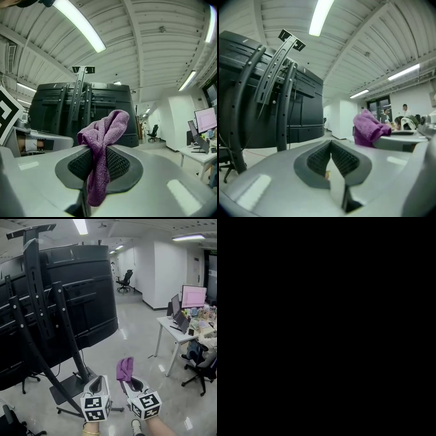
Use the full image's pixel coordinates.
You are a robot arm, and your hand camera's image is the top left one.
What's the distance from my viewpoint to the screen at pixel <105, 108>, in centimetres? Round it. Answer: 52 cm
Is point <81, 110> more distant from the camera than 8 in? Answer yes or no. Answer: yes
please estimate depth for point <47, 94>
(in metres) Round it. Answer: 0.45 m
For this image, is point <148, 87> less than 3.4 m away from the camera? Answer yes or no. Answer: yes
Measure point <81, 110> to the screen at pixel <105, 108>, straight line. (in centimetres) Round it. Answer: 19 cm
